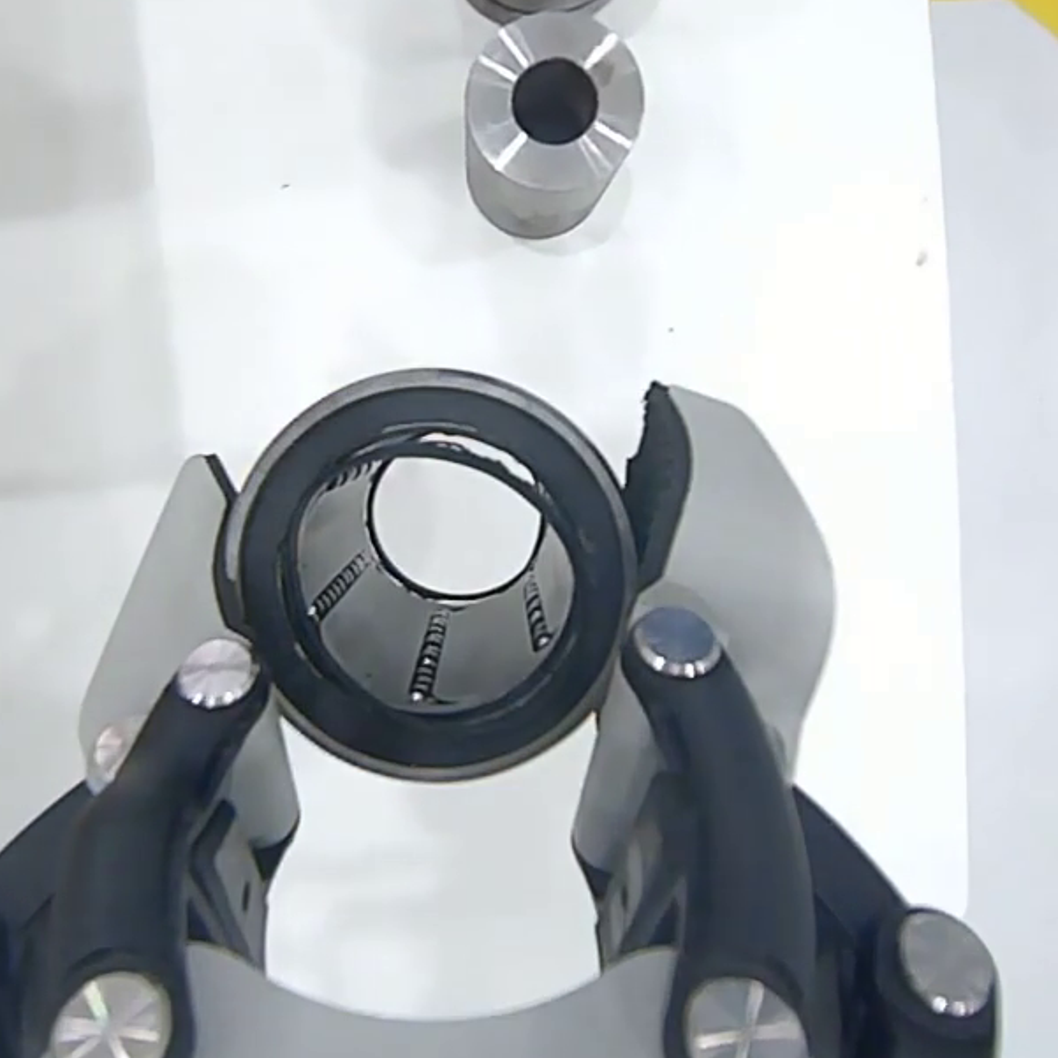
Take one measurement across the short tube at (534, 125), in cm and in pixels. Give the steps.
Actual size ~ 3.6 cm
Edge pixels: (465, 125), (639, 125)
Apparent size = 639 - 465 = 174 px
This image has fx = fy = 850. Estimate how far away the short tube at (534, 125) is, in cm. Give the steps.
Distance from the camera = focal length * actual size / apparent size = 850 * 3.6 / 174 = 17.6 cm
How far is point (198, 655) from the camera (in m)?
0.09
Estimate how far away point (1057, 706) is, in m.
0.80
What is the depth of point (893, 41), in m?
0.22
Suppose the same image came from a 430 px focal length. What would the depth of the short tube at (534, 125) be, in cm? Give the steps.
Distance from the camera = focal length * actual size / apparent size = 430 * 3.6 / 174 = 8.9 cm
